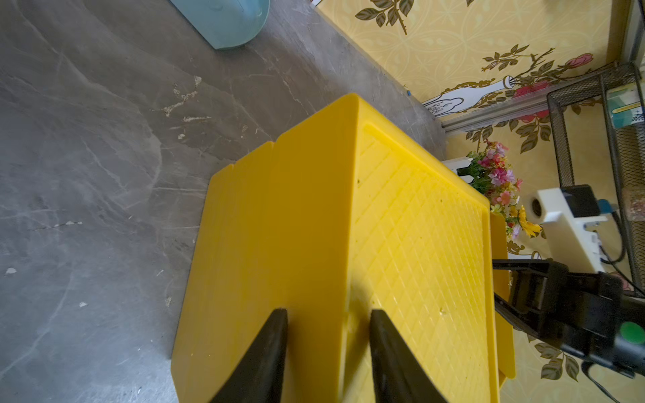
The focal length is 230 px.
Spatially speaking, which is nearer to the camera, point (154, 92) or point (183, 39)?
point (154, 92)

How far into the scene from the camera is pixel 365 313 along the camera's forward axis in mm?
83

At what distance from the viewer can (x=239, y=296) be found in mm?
129

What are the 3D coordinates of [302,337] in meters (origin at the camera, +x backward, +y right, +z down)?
(-0.082, -0.008, 0.048)

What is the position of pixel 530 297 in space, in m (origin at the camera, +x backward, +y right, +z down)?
(-0.211, 0.194, 0.089)

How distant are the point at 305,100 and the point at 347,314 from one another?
0.340m

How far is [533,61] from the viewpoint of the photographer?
49.7 centimetres

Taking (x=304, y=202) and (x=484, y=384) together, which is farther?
(x=484, y=384)

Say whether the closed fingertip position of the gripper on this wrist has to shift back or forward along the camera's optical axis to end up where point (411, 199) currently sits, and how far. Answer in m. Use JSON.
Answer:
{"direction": "forward", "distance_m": 0.026}

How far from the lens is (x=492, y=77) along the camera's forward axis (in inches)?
21.73

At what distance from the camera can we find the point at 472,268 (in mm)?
165

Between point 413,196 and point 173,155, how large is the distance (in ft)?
0.788

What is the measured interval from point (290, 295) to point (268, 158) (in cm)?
7.9

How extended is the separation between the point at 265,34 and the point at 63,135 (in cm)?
25.4

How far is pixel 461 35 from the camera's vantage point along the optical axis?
0.452m

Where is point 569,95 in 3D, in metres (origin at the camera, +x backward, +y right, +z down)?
(-0.547, 0.599, -0.228)

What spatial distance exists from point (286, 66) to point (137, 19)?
0.176 meters

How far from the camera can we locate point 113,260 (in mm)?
200

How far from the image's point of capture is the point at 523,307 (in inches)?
8.34

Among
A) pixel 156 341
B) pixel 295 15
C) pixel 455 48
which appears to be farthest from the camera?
pixel 455 48

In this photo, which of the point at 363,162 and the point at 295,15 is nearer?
the point at 363,162

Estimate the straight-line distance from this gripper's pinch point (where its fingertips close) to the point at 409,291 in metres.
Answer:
0.043

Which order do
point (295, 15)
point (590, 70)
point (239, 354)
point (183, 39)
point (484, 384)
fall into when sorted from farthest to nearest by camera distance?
point (590, 70) → point (295, 15) → point (183, 39) → point (484, 384) → point (239, 354)

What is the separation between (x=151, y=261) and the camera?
8.56 inches

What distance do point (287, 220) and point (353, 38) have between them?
493 millimetres

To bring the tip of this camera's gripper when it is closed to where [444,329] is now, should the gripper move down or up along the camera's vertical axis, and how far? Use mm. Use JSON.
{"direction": "down", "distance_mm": 21}

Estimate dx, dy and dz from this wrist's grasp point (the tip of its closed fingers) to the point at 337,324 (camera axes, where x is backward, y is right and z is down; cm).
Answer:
(2.2, 0.4, -1.1)
